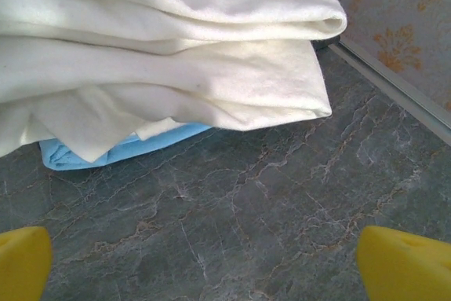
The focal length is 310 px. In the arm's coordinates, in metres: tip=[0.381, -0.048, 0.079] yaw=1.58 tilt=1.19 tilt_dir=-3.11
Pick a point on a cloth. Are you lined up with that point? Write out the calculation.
Cloth: at (57, 156)
Where the gripper would land if it went straight down: (211, 295)
Gap right in the picture ≈ -0.077 m
Gap up in the picture ≈ 0.058 m
Picture right, in the arm's axes = (cos(yaw), sin(yaw)) = (cos(1.58), sin(1.58)) = (-0.009, 1.000)
Picture up, in the arm's axes = (-sin(yaw), cos(yaw)) = (-1.000, -0.009)
Move = gap right × picture right + gap up × picture up = -0.077 × (-0.009, 1.000) + 0.058 × (-1.000, -0.009) = (-0.057, -0.078) m
Goal = tip + move = (0.381, -0.048) + (-0.057, -0.078) = (0.324, -0.126) m
Length of the move = √((-0.057)² + (-0.078)²) = 0.097 m
Lined up (within 0.02 m)? 0.097 ≥ 0.02, so no
